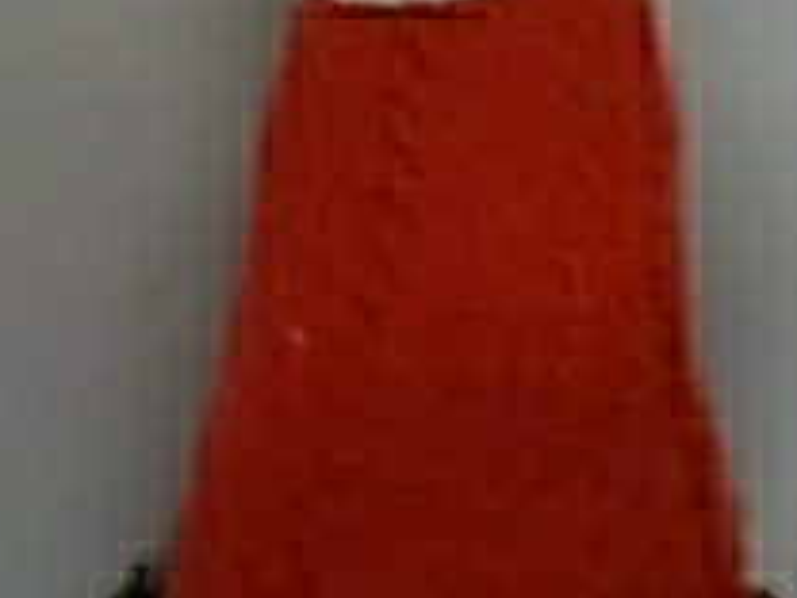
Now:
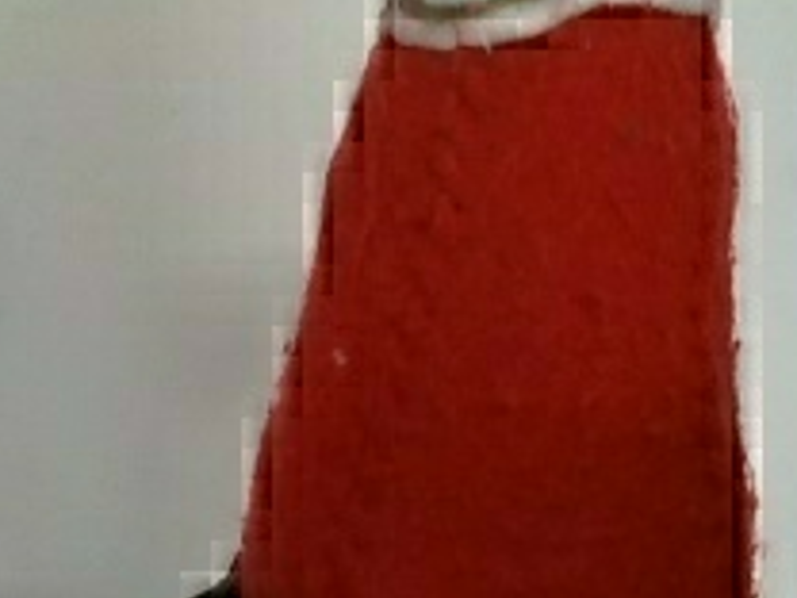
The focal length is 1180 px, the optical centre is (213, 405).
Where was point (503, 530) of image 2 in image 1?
moved
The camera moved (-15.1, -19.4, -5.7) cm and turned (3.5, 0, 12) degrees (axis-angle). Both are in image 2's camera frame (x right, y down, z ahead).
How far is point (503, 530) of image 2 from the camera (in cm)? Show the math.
Match in image 1: it moved, so can't triangulate
Depth ≈ 14.3 cm
